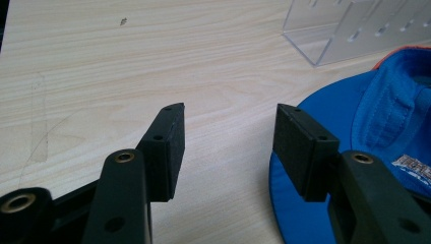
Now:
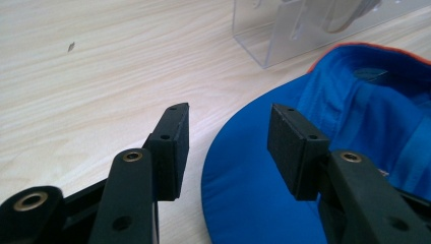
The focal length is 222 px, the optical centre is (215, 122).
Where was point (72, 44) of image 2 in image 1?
[124, 19]
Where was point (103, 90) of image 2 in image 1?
[156, 65]
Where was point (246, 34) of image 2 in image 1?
[295, 33]
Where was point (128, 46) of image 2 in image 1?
[180, 28]
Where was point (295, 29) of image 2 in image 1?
[354, 31]
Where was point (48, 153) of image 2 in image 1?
[103, 115]
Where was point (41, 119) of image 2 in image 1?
[95, 83]
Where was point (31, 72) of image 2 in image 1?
[84, 39]
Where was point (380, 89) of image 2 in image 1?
out of view
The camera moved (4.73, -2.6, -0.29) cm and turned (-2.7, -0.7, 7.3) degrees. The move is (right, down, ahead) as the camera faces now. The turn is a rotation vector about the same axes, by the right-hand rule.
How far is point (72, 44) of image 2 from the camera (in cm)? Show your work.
Same point in image 1: (124, 19)
Lens distortion: small
With the camera's turn undone = (124, 19) rotated by (2.7, 0.7, -7.3) degrees = (112, 19)
Disparity in x = 112 - 72 = 40 px
Pixels from centre = 112 - 215 = -103 px
Depth = (focal length * move right - pixels from centre * move ahead) / disparity = (222 * 4.73 - (-103) * (-0.29)) / 40 = (1050.06 - 29.87) / 40 = 1020.19 / 40 = 25.5 cm
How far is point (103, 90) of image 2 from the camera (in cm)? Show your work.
Same point in image 1: (156, 65)
Lens distortion: small
With the camera's turn undone = (156, 65) rotated by (2.7, 0.7, -7.3) degrees = (151, 62)
Disparity in x = 151 - 103 = 48 px
Pixels from centre = 151 - 215 = -64 px
Depth = (focal length * move right - pixels from centre * move ahead) / disparity = (222 * 4.73 - (-64) * (-0.29)) / 48 = (1050.06 - 18.56) / 48 = 1031.5 / 48 = 21.5 cm
